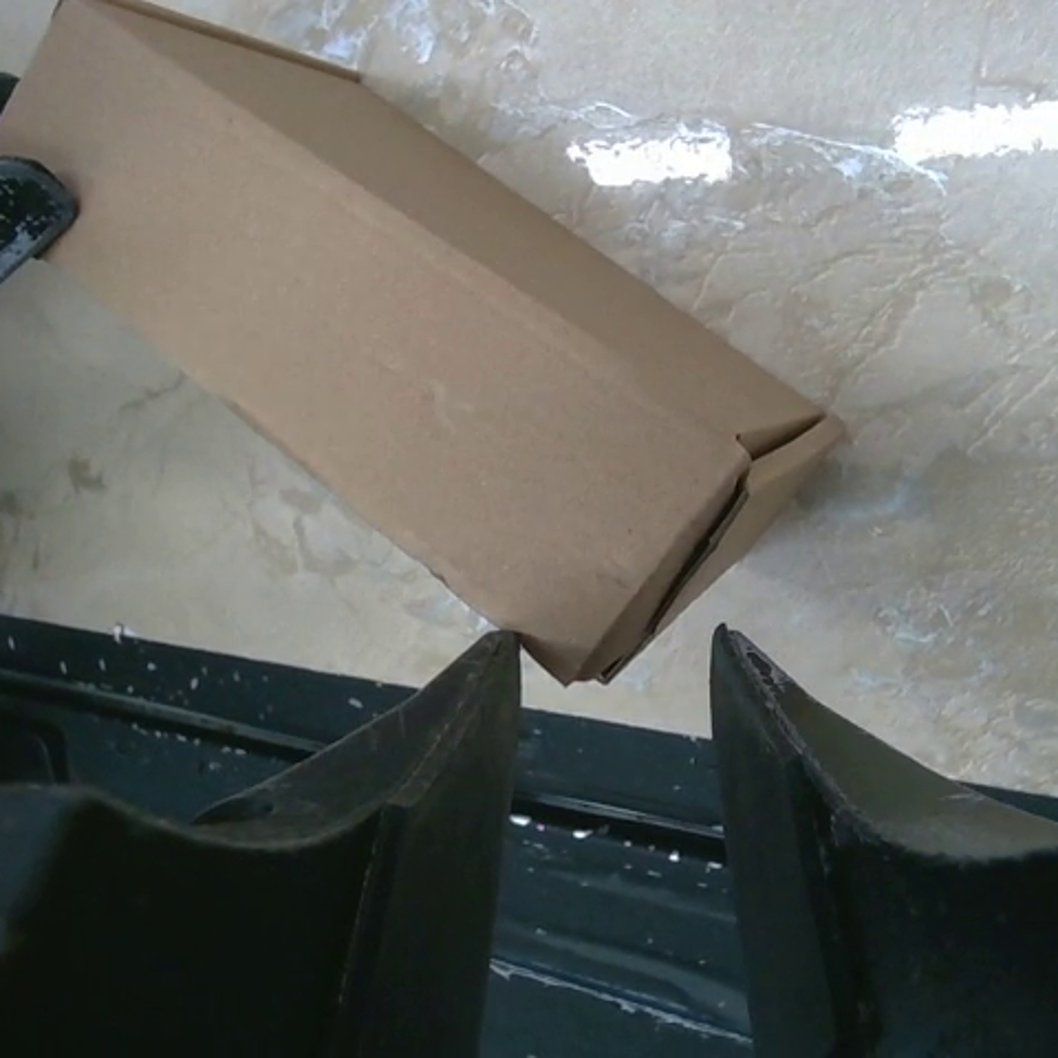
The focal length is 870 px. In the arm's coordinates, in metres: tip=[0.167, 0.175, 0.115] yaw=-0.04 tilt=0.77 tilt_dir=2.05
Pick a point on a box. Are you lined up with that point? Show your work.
Box: at (501, 397)
Where the gripper would land if lowered vertically: (611, 646)
Error right in the picture ≈ -0.022 m
Error up in the picture ≈ 0.041 m
Picture right, in the arm's axes = (cos(yaw), sin(yaw)) = (cos(-0.04), sin(-0.04)) = (0.999, -0.040)
Picture up, in the arm's axes = (-sin(yaw), cos(yaw)) = (0.040, 0.999)
Move = error right · picture right + error up · picture up = -0.022 · (0.999, -0.040) + 0.041 · (0.040, 0.999) = (-0.020, 0.042) m
Target = tip + move = (0.167, 0.175) + (-0.020, 0.042) = (0.147, 0.217) m
Distance to move = √((-0.020)² + 0.042²) = 0.047 m
Lined up (within 0.02 m)? 0.047 ≥ 0.02, so no
